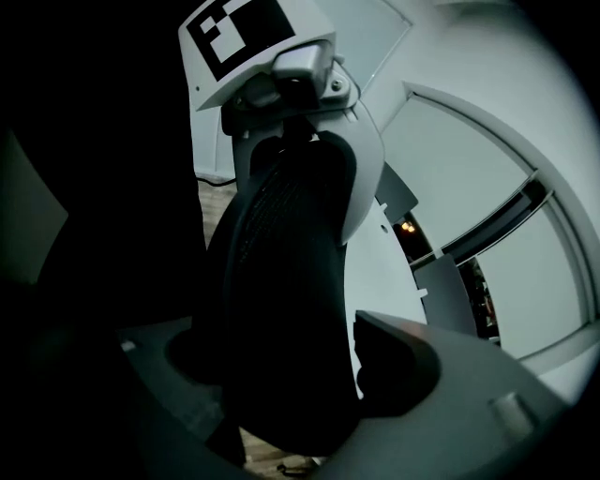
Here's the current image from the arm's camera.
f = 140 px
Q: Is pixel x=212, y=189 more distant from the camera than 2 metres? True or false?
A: false
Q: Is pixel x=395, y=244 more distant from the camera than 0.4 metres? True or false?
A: true
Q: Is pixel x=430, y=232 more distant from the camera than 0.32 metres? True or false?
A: true
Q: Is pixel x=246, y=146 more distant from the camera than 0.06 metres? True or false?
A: true
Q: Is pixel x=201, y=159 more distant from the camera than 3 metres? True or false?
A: false
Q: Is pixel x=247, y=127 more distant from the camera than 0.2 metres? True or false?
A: false
